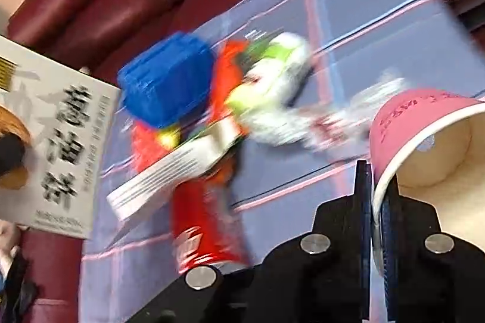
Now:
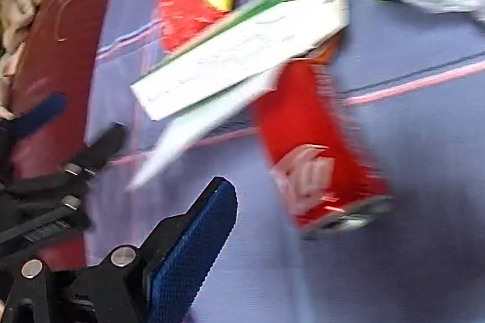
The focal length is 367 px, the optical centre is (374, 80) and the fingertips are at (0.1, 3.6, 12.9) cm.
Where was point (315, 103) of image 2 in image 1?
[201, 207]
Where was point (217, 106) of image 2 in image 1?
[153, 209]
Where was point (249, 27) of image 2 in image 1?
[172, 158]
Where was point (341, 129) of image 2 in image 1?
[216, 224]
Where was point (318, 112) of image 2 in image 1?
[202, 213]
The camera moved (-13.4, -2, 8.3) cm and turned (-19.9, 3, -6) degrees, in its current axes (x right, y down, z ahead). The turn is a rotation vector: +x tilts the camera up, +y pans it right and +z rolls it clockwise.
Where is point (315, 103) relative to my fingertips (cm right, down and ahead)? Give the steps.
In image 1: (201, 207)
Lens distortion: too large to triangulate
Depth by eye ≈ 19.0 cm
Right of the camera = (x - centre x) × depth / focal length = (315 - 374) × 19.0 / 367 = -3.1 cm
Down from the camera = (y - centre y) × depth / focal length = (103 - 80) × 19.0 / 367 = 1.2 cm
Offset = (right, down, depth) - fingertips = (-3.1, 1.2, 19.0) - (0.1, 3.6, 12.9) = (-3.2, -2.4, 6.1) cm
If I closed now, would that point be between the fingertips? no
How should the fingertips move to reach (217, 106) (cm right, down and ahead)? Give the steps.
In image 1: (153, 209)
Lens distortion: too large to triangulate
Depth by eye ≈ 20.9 cm
Right of the camera ≈ -9.6 cm
Down from the camera ≈ 1.6 cm
Offset = (right, down, depth) - fingertips = (-9.6, 1.6, 20.9) - (0.1, 3.6, 12.9) = (-9.7, -2.0, 8.0) cm
If I closed now, would that point be between the fingertips? no
